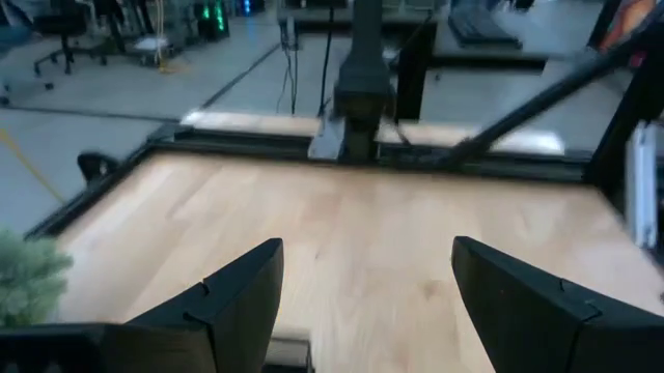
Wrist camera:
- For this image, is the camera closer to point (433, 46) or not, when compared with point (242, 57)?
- Yes.
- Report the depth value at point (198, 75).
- Around 3521 millimeters.
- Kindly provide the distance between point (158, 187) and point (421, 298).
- Around 410 millimeters.
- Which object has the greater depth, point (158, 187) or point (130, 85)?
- Point (130, 85).
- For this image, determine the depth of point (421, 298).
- Around 347 millimeters.
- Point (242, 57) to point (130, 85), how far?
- Around 1272 millimeters.
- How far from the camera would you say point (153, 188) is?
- Around 506 millimeters.
